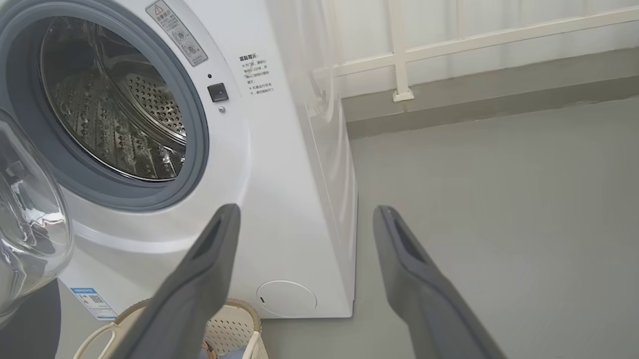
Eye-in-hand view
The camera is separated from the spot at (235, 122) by 44.4 centimetres.
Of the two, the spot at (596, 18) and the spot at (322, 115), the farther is the spot at (596, 18).
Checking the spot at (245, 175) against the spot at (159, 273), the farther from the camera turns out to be the spot at (159, 273).
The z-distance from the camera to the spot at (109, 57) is 77.2 centimetres.
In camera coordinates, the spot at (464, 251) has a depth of 72.1 centimetres.
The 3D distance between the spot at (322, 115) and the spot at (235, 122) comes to 16.1 centimetres.
